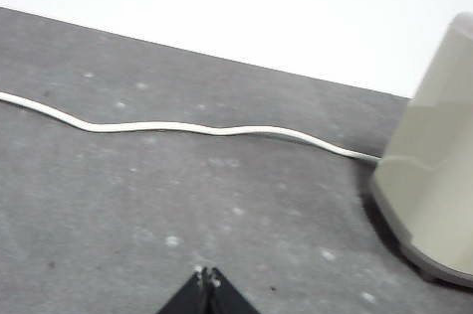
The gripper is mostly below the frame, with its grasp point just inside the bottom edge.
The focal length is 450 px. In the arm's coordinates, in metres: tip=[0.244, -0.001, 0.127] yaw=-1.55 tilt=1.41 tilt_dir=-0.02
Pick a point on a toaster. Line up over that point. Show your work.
Toaster: at (464, 162)
Where the gripper would land: below the image
Offset right in the image: about 0.182 m
Offset up in the image: about 0.189 m
Image right, in the arm's axes = (cos(yaw), sin(yaw)) = (cos(-1.55), sin(-1.55)) = (0.021, -1.000)
Image up, in the arm's axes = (-sin(yaw), cos(yaw)) = (1.000, 0.021)
Move = offset right * image right + offset up * image up = 0.182 * (0.021, -1.000) + 0.189 * (1.000, 0.021) = (0.193, -0.178) m
Goal = tip + move = (0.244, -0.001) + (0.193, -0.178) = (0.437, -0.179) m
Length of the move = sqrt(0.193^2 + (-0.178)^2) = 0.263 m
Lined up before the move (within 0.02 m)? 0.263 >= 0.02, so no
